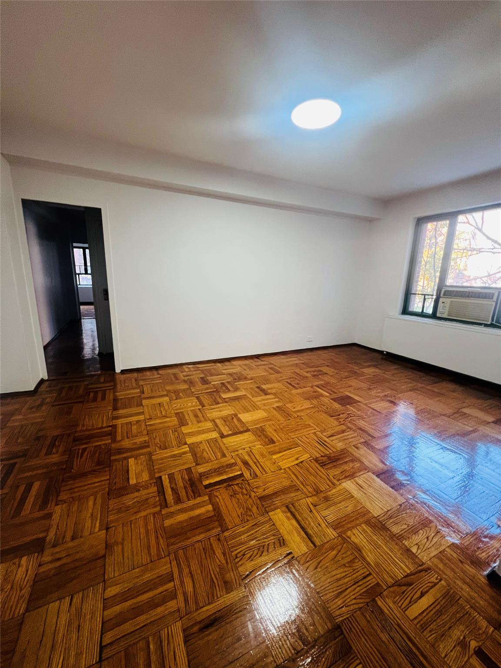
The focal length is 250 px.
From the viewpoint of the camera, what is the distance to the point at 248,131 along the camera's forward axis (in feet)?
7.34

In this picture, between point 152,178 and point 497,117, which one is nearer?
point 497,117

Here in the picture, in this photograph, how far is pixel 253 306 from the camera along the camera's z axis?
382 centimetres

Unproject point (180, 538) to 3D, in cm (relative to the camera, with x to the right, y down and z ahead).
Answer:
(-34, 99, 122)

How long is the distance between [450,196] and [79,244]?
30.8 feet

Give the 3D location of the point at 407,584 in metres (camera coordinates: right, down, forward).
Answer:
(0.66, 1.05, 1.06)

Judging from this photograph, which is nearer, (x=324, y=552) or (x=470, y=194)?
(x=324, y=552)

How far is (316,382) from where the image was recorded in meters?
3.11

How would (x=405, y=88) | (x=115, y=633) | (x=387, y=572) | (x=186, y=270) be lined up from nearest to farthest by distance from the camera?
(x=115, y=633)
(x=387, y=572)
(x=405, y=88)
(x=186, y=270)

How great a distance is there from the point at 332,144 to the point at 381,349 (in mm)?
3181

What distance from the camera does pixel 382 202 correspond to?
4.14 metres

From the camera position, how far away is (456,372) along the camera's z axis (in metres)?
3.38

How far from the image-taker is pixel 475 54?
1434 millimetres

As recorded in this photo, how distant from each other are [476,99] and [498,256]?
2109mm

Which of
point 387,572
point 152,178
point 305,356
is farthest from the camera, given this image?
point 305,356

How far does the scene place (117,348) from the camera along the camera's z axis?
314cm

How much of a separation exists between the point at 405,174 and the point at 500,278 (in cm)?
174

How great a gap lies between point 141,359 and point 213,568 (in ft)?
8.61

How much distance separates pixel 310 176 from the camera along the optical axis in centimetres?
323

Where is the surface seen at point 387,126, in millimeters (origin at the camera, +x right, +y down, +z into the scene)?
(1135, -1724, 2086)

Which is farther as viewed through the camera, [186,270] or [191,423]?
[186,270]

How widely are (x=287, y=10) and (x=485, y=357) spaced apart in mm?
3719

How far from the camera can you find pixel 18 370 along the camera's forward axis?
8.28ft
